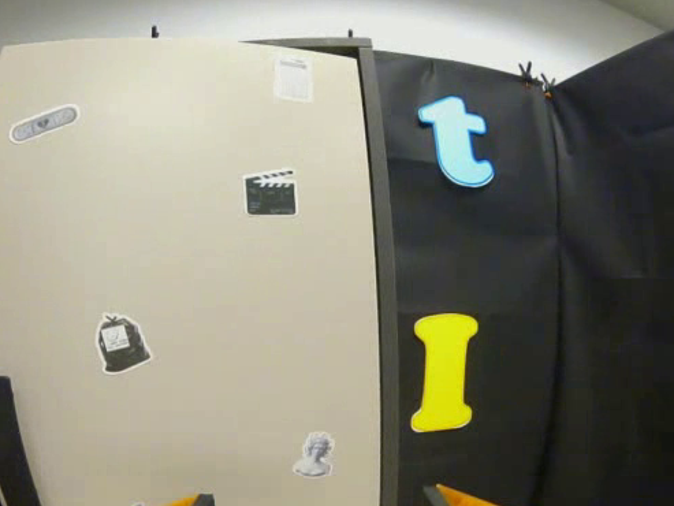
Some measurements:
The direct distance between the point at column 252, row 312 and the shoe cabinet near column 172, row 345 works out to 6.4 cm.
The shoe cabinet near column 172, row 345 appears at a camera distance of 29.3 cm.
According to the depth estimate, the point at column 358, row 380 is 33.3 cm from the camera.
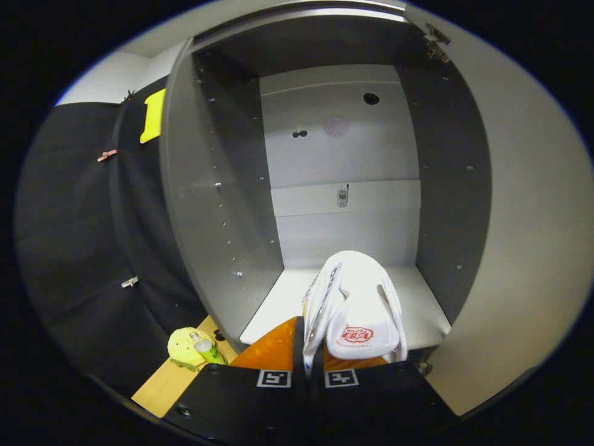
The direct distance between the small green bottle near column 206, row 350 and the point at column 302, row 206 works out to 50.9 cm.
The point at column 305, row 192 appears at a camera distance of 45.4 cm.
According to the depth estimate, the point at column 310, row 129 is 40.3 cm from the camera.
